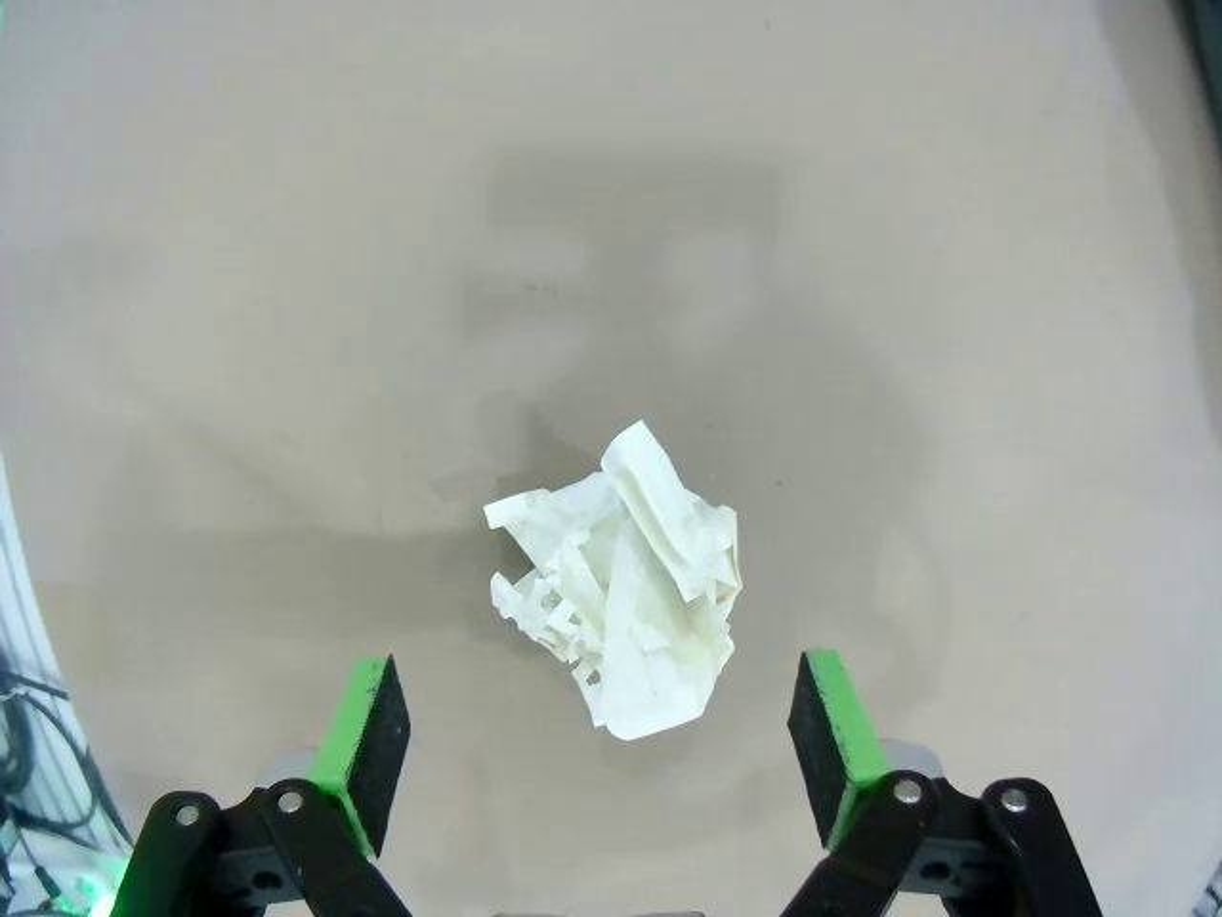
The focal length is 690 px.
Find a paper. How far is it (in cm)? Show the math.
Location: (631, 591)
Opposite edges: (557, 491), (714, 678)
Span in pixels = √((714 − 557)² + (678 − 491)²) = 244 px
Real span ≈ 6.3 cm
Depth = focal length × real span ÷ span in pixels = 690 × 6.3 ÷ 244 = 17.8 cm
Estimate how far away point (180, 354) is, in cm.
18.0
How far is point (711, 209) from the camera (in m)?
0.175
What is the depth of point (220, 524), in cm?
19.3
